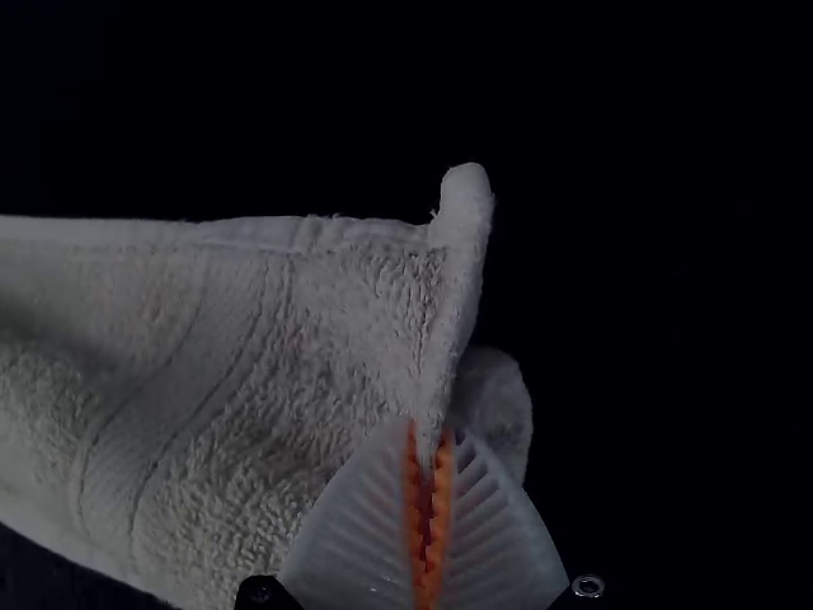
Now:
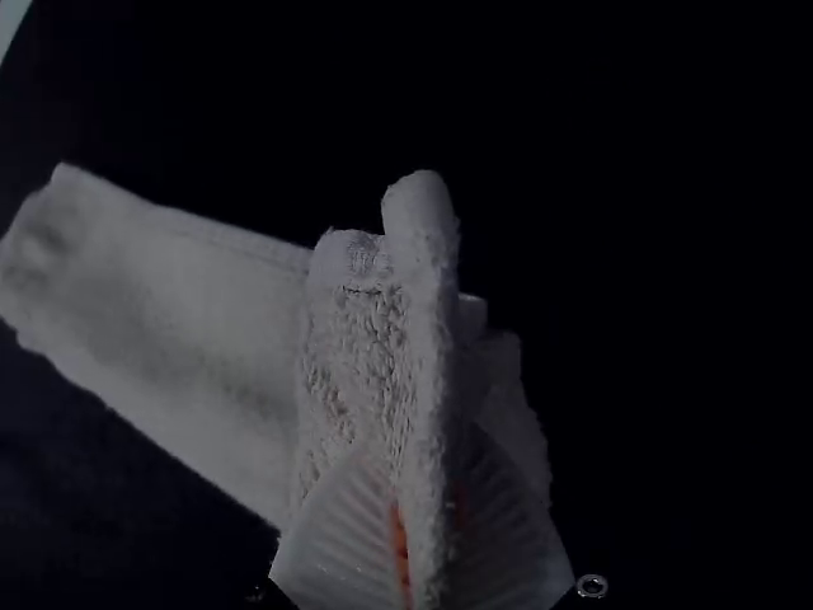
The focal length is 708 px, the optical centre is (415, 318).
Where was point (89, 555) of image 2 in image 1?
out of view
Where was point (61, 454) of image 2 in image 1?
out of view
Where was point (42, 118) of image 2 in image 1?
out of view
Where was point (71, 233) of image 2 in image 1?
out of view
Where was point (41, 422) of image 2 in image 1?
out of view
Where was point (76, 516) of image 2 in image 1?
out of view
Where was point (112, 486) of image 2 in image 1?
out of view
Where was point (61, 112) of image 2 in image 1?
out of view
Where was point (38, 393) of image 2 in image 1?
out of view
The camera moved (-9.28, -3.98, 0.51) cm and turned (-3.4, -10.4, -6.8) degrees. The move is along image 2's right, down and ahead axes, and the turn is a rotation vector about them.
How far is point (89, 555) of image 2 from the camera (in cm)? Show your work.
Same point in image 1: out of view, so can't triangulate
Estimated depth ≈ 32.5 cm
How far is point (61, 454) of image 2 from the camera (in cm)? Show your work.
Same point in image 1: out of view, so can't triangulate
Estimated depth ≈ 34.7 cm
